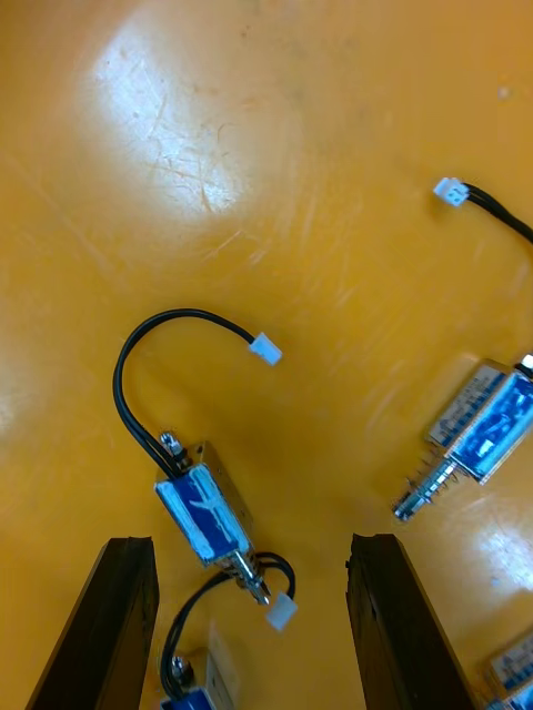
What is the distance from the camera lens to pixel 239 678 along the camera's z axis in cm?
14.4

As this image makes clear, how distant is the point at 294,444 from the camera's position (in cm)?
12.7

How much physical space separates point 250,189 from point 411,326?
5.8cm

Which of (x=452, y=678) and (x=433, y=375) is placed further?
(x=433, y=375)

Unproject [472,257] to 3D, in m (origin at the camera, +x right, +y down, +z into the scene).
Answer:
(0.060, -0.024, 0.120)

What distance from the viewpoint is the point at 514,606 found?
0.465 ft

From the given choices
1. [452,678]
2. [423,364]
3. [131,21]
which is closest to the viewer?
[452,678]

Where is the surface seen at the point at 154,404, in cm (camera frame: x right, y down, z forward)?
(-2.8, 1.7, 12.3)

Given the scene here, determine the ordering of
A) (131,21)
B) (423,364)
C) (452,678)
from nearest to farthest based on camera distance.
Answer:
(452,678) < (131,21) < (423,364)

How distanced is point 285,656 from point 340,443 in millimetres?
77

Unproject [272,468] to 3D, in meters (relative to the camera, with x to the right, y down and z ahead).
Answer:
(0.005, 0.037, 0.129)

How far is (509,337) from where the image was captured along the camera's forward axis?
0.125 m

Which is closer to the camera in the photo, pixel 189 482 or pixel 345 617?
pixel 189 482

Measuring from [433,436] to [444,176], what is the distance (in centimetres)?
7.2

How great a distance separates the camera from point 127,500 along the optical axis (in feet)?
0.423

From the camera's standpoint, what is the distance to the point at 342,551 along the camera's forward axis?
135mm

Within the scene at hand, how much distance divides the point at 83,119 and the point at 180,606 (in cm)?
14.4

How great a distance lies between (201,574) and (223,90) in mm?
138

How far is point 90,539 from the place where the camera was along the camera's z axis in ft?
0.430

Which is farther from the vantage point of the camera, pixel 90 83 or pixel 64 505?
pixel 64 505

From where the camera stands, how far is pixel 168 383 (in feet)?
0.401

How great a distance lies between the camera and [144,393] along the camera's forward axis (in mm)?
122

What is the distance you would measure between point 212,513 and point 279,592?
3.5 cm
